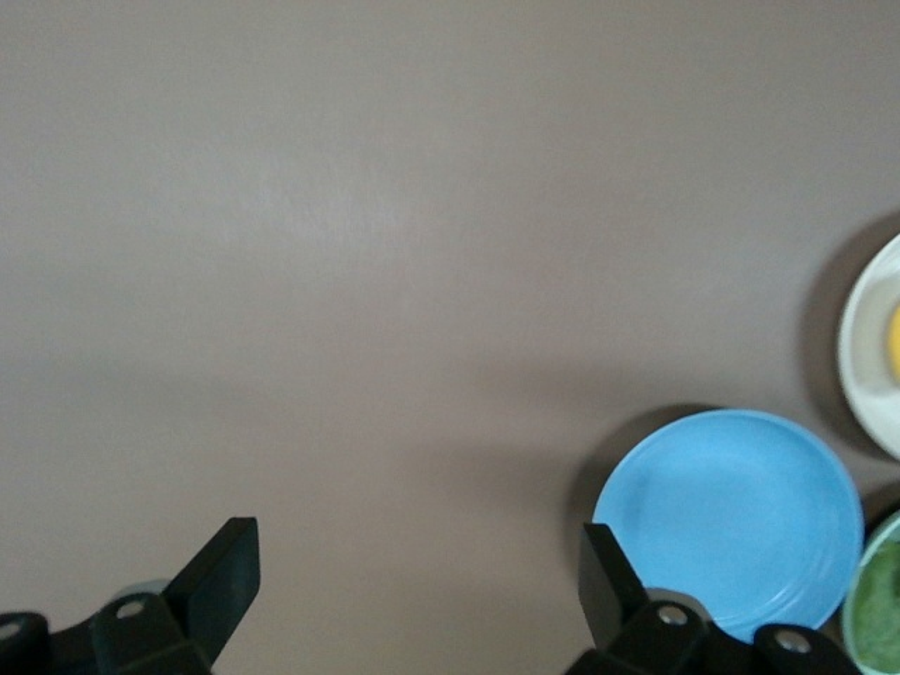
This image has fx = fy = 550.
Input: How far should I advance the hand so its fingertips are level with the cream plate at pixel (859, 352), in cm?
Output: Roughly 23.5 centimeters.
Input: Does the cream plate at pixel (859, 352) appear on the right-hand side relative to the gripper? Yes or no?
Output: Yes.
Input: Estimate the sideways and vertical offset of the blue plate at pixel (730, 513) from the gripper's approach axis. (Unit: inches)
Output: You'd move 8.8 inches to the right and 3.6 inches down.
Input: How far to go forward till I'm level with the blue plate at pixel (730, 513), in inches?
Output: 9.7 inches more.
